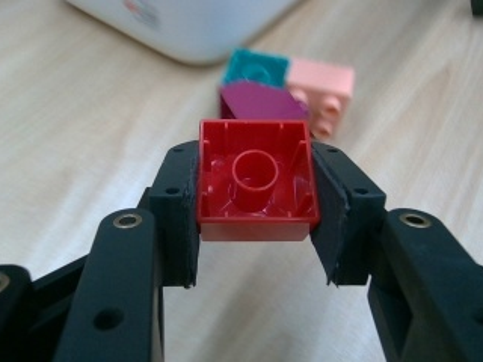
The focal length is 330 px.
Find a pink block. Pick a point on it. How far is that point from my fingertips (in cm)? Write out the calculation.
Where the fingertips would meet: at (246, 167), depth ≈ 10.8 cm
Pink block: at (320, 82), depth ≈ 15.5 cm
Ahead = object depth - fingertip depth = 15.5 - 10.8 = 4.7 cm
Right of the fingertips ≈ 3.7 cm
Down from the fingertips ≈ -4.2 cm
Total distance = sqrt(ahead^2 + right^2 + down^2) = sqrt(4.7^2 + 3.7^2 + (-4.2)^2) = 7.3 cm
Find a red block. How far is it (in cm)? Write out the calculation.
Pixel: (257, 205)
Edges: (258, 121), (258, 240)
Apparent span = 240 - 121 = 119 px
Physical span ≈ 3.9 cm
Depth = focal length * physical span / apparent span = 330 * 3.9 / 119 = 10.8 cm
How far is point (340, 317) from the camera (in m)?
0.131
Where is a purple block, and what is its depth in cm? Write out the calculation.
Pixel: (252, 101)
Edges: (221, 100), (296, 100)
Apparent span = 296 - 221 = 75 px
Physical span ≈ 3.4 cm
Depth = focal length * physical span / apparent span = 330 * 3.4 / 75 = 15.0 cm
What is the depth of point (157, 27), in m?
0.180
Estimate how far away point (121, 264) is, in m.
0.062
